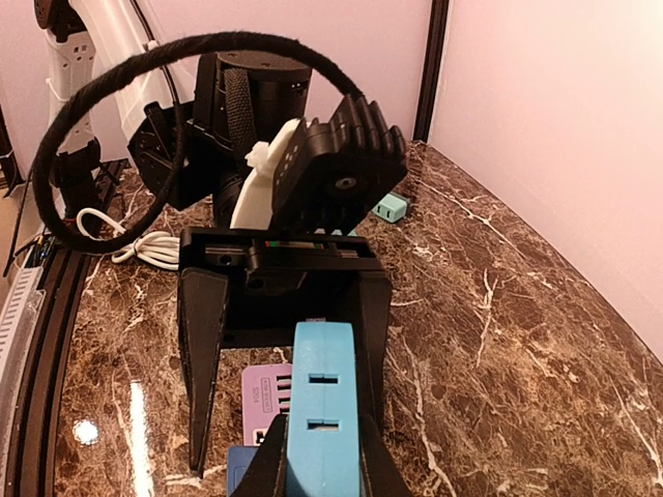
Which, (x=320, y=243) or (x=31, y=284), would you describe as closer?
(x=320, y=243)

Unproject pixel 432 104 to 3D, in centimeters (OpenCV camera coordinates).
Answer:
(27.9, -36.7, 81.7)

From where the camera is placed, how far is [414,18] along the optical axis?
70.1cm

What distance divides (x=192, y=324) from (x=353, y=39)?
0.764m

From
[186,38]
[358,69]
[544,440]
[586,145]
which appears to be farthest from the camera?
[358,69]

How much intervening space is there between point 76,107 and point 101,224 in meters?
0.513

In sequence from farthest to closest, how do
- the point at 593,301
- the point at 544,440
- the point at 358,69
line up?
the point at 358,69 → the point at 593,301 → the point at 544,440

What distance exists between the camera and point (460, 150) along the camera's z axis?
0.755 metres

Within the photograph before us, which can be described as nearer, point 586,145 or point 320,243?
point 320,243

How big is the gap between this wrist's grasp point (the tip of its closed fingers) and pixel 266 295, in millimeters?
79

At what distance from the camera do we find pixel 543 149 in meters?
0.529

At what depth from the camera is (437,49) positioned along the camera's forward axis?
28.84 inches

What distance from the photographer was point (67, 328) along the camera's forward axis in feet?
1.097

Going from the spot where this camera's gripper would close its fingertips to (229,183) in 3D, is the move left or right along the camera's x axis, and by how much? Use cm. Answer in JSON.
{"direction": "left", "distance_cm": 5.7}

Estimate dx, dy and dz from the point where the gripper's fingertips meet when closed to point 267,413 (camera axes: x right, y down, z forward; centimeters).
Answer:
(-4.3, 7.9, 16.6)

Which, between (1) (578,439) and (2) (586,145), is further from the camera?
(2) (586,145)

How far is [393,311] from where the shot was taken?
15.50 inches

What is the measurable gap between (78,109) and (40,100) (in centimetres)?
75.0

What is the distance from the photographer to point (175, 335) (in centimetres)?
34.7

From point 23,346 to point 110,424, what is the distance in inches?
6.51

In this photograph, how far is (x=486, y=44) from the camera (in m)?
0.595

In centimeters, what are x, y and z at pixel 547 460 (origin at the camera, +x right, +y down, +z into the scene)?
(21.1, 19.7, 24.5)

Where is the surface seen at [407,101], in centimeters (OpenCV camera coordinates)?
(21.9, -37.7, 83.9)

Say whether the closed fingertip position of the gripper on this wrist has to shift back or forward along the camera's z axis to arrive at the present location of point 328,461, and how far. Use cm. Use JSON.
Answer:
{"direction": "back", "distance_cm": 2.5}

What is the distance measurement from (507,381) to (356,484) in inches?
12.79

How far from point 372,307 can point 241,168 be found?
0.357 feet

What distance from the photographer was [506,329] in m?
0.373
